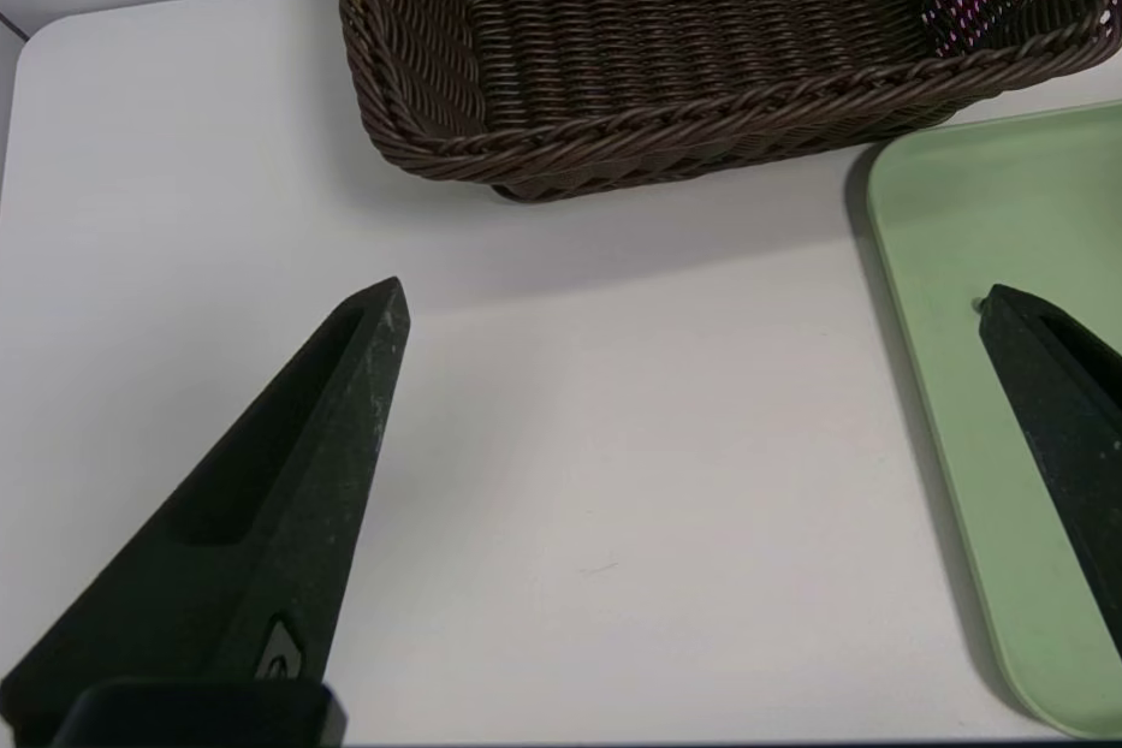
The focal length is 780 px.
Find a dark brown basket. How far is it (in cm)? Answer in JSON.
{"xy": [607, 41], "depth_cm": 39.9}
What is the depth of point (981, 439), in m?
0.335
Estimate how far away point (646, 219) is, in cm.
37.7
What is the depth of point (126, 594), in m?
0.068
